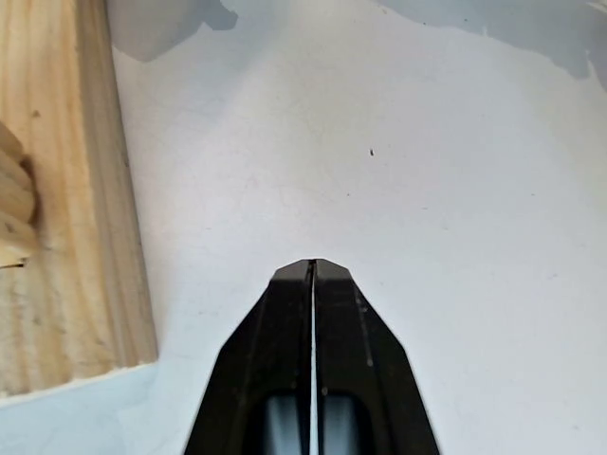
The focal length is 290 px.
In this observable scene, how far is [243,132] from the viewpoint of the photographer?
15.4 cm

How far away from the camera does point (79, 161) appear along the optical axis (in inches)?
4.18

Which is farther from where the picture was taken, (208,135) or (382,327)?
(208,135)

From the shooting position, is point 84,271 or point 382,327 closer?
point 382,327

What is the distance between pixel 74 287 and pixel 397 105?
0.611 feet

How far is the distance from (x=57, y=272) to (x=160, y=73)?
0.12 metres

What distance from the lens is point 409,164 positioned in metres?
0.17

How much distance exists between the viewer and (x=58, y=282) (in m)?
0.10

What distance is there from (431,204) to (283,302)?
123 millimetres

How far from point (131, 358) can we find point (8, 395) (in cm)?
3.6

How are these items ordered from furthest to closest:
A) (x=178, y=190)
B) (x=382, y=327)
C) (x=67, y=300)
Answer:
(x=178, y=190), (x=67, y=300), (x=382, y=327)

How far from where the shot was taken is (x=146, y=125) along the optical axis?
0.484 ft

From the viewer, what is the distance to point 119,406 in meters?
0.10

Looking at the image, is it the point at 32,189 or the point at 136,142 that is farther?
the point at 136,142

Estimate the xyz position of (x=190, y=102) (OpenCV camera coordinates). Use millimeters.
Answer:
(-64, -78, 155)

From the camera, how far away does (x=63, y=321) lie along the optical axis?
3.83 inches

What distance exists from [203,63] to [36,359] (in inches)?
6.30

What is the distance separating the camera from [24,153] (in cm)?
10.5

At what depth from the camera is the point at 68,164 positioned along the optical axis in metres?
0.11

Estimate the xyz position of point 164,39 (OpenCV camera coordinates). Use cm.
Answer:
(-8.3, -11.9, 16.4)

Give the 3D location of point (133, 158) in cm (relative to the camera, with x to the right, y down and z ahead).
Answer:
(-8.7, -4.4, 14.1)

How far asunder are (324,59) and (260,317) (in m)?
0.17

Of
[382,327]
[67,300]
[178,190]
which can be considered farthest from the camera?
[178,190]
